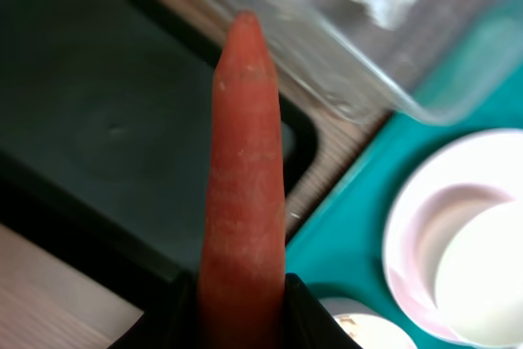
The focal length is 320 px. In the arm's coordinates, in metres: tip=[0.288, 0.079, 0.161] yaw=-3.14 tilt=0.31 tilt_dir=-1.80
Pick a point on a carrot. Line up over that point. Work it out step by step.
Carrot: pixel (240, 289)
Where the gripper would land: (235, 286)
Gap right in the picture ≈ 0.000 m
Gap up in the picture ≈ 0.011 m
Picture right, in the arm's axes = (cos(yaw), sin(yaw)) = (cos(-3.14), sin(-3.14)) = (-1.000, -0.002)
Picture up, in the arm's axes = (-sin(yaw), cos(yaw)) = (0.002, -1.000)
Move = gap right × picture right + gap up × picture up = 0.000 × (-1.000, -0.002) + 0.011 × (0.002, -1.000) = (0.000, -0.011) m
Goal = tip + move = (0.288, 0.079) + (0.000, -0.011) = (0.288, 0.068) m
Length of the move = √(0.000² + (-0.011)²) = 0.011 m
Lined up before the move (within 0.02 m)? 0.011 < 0.02, so yes
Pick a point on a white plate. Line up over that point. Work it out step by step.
White plate: pixel (490, 165)
Where the gripper would land: (235, 286)
Gap right in the picture ≈ 0.224 m
Gap up in the picture ≈ 0.020 m
Picture right, in the arm's axes = (cos(yaw), sin(yaw)) = (cos(-3.14), sin(-3.14)) = (-1.000, -0.002)
Picture up, in the arm's axes = (-sin(yaw), cos(yaw)) = (0.002, -1.000)
Move = gap right × picture right + gap up × picture up = 0.224 × (-1.000, -0.002) + 0.020 × (0.002, -1.000) = (-0.224, -0.020) m
Goal = tip + move = (0.288, 0.079) + (-0.224, -0.020) = (0.064, 0.059) m
Length of the move = √((-0.224)² + (-0.020)²) = 0.225 m
Lined up before the move (within 0.02 m)? 0.225 ≥ 0.02, so no
